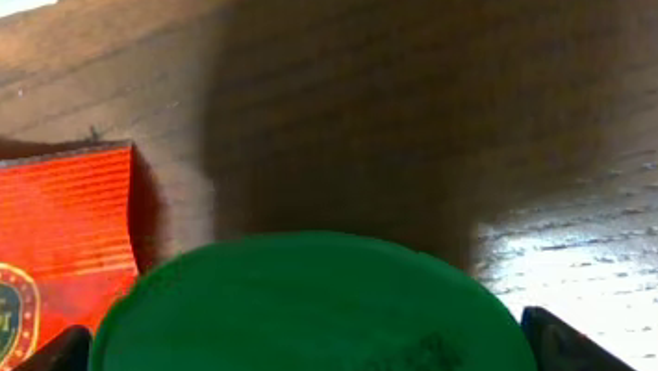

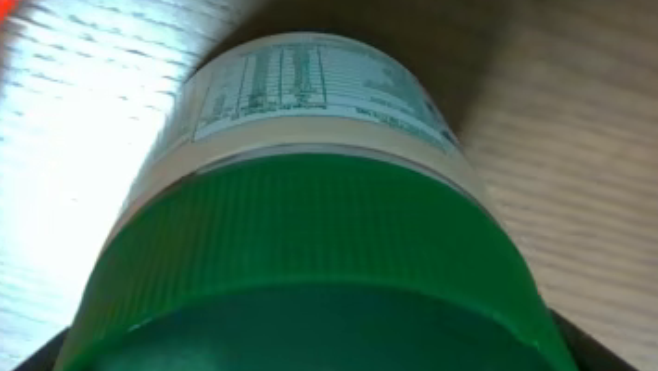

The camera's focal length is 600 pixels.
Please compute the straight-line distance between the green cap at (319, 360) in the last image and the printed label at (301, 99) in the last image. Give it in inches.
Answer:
1.7 inches
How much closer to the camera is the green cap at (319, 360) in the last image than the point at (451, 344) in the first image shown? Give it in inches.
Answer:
1.1 inches
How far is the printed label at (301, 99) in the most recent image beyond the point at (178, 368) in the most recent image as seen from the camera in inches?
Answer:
1.2 inches
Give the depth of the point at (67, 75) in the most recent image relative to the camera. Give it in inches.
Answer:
5.1 inches
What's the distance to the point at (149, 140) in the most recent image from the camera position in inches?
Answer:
5.5 inches
